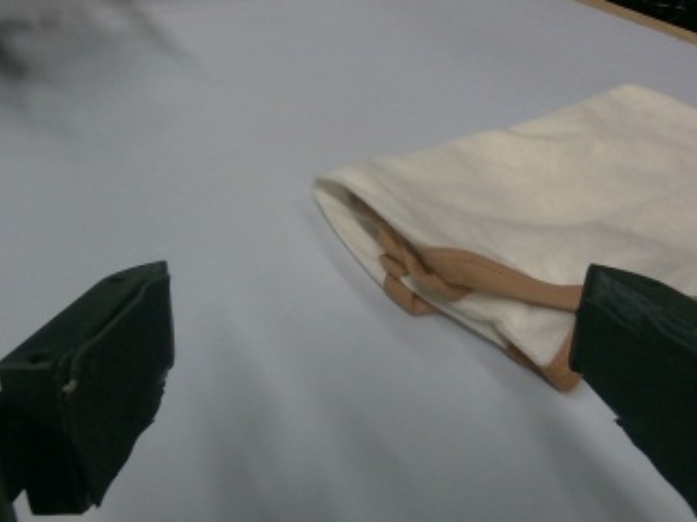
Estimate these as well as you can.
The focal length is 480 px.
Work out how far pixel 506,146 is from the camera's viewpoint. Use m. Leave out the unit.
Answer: 0.240
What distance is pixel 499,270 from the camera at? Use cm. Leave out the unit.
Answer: 15.8
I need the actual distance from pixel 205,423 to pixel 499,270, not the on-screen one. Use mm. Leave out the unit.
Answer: 104
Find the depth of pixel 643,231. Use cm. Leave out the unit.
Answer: 19.8
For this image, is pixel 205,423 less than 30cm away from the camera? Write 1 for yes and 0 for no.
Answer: 1
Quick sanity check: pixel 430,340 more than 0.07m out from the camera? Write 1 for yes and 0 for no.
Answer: 1
